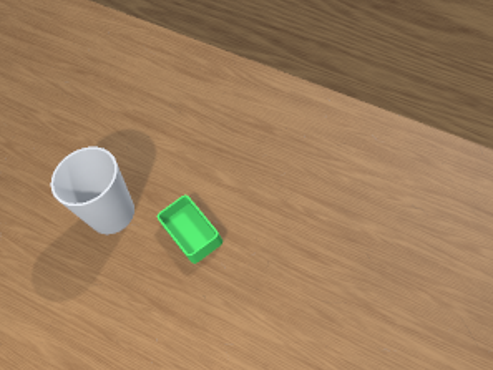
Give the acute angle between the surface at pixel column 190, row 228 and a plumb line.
approx. 90°
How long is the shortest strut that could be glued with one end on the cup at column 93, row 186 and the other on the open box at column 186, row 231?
approx. 0.037 meters
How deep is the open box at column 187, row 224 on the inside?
approx. 0.015 meters
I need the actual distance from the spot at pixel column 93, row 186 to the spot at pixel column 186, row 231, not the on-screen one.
approx. 0.127 meters
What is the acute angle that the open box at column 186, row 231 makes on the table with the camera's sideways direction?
approx. 57°
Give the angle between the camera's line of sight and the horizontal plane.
approx. 52°
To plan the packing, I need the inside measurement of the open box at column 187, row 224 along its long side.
approx. 0.070 meters
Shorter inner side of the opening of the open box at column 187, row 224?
approx. 0.038 meters
